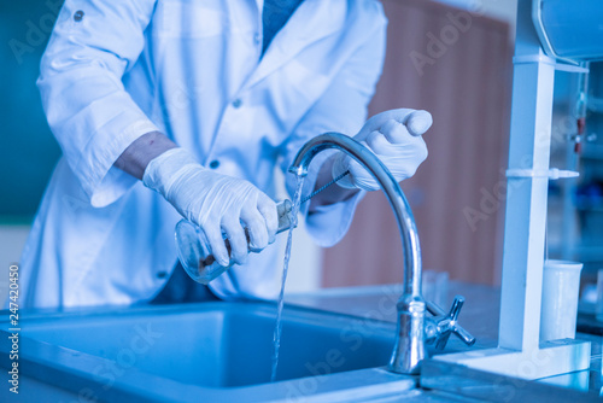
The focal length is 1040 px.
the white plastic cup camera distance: 4.5 feet
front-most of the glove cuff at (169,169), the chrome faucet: the chrome faucet
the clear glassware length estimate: 0.5 feet
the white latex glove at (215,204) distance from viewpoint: 4.5 feet
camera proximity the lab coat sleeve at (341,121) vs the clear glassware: the clear glassware
